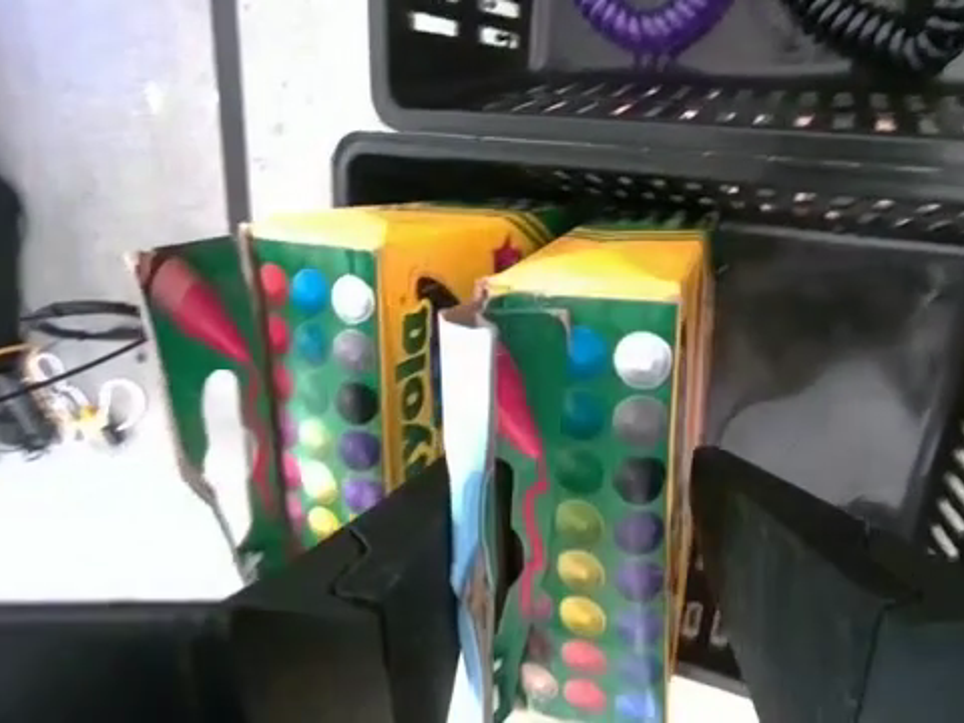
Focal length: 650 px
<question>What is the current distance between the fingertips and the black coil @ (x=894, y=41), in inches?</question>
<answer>I estimate 4.3 inches.</answer>
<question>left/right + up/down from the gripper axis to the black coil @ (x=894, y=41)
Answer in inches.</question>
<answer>Go 2.5 inches to the right and 2.9 inches up.</answer>
